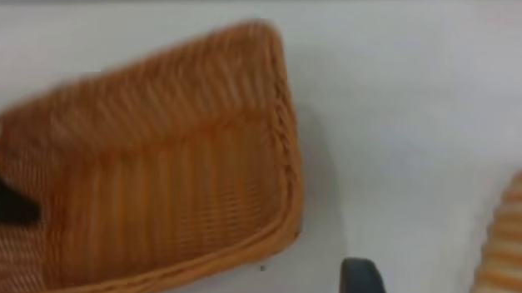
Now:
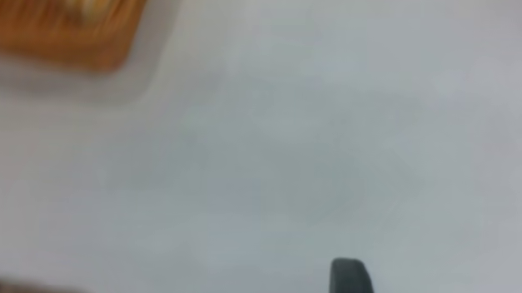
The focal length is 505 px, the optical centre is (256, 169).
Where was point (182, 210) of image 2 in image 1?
out of view
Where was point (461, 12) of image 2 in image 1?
out of view
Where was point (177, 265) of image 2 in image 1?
out of view
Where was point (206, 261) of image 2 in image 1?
out of view
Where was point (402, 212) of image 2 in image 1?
out of view
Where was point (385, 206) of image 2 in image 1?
out of view
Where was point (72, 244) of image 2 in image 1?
out of view
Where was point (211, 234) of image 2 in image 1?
out of view
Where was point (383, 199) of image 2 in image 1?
out of view
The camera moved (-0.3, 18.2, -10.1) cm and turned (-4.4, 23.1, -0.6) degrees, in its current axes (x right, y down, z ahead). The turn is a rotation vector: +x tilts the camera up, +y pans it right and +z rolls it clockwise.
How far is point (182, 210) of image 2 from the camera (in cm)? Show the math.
Same point in image 1: out of view, so can't triangulate
Estimated depth ≈ 43.2 cm
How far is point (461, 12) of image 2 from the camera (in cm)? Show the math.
Same point in image 1: out of view, so can't triangulate
Estimated depth ≈ 52.1 cm
